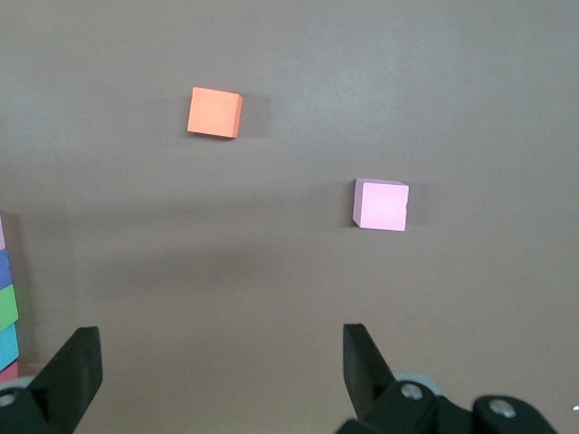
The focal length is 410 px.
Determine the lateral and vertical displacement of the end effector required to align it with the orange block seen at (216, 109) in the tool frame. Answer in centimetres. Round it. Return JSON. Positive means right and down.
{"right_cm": -3, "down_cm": -11}
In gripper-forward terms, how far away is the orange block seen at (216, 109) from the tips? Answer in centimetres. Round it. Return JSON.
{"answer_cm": 40}
